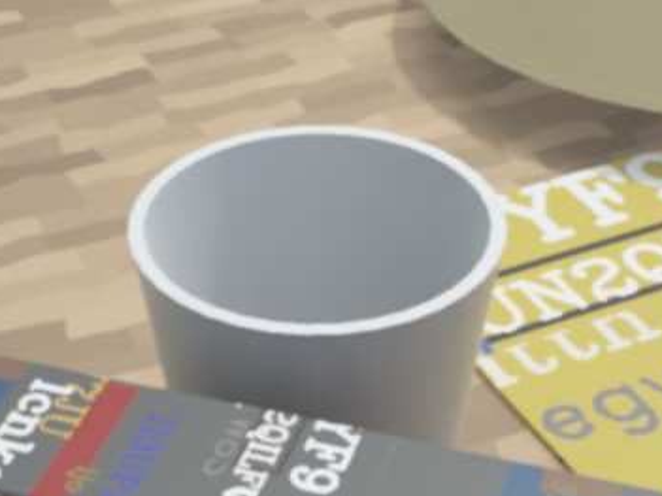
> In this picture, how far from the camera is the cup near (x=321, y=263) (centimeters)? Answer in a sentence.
The depth of the cup near (x=321, y=263) is 40.1 cm.
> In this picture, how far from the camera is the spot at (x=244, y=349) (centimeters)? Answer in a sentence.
The depth of the spot at (x=244, y=349) is 33.0 cm.
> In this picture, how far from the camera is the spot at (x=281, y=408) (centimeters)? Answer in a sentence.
The depth of the spot at (x=281, y=408) is 33.8 cm.
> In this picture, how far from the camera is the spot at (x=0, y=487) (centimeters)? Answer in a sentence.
The depth of the spot at (x=0, y=487) is 29.7 cm.
